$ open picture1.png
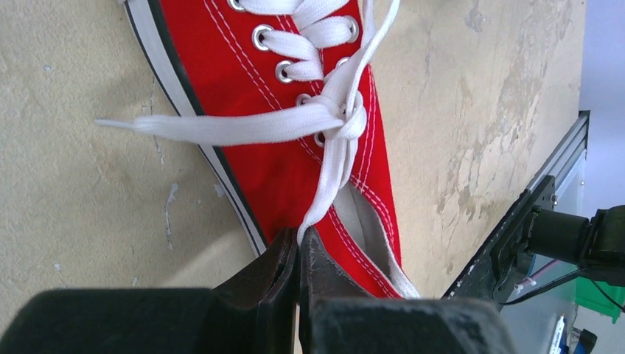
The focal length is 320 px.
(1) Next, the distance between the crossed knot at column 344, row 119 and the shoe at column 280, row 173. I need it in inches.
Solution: 1.5
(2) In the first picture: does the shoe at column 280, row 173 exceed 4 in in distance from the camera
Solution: Yes
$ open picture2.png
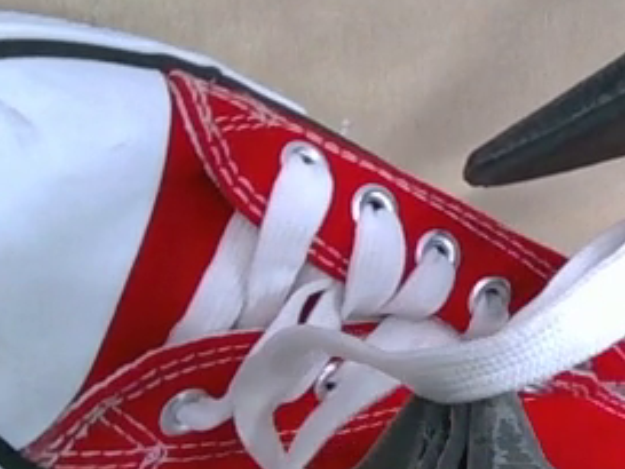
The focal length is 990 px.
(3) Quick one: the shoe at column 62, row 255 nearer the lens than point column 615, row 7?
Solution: Yes
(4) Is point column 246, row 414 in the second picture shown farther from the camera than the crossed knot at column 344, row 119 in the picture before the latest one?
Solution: Yes
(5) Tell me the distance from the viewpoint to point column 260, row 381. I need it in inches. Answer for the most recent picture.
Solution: 7.1
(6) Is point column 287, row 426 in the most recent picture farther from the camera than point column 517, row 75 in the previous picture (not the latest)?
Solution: No
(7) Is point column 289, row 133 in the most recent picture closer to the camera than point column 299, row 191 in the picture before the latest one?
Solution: No
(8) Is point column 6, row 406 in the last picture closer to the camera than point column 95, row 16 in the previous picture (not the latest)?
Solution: No
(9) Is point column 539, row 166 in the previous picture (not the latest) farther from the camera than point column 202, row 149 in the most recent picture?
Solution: Yes
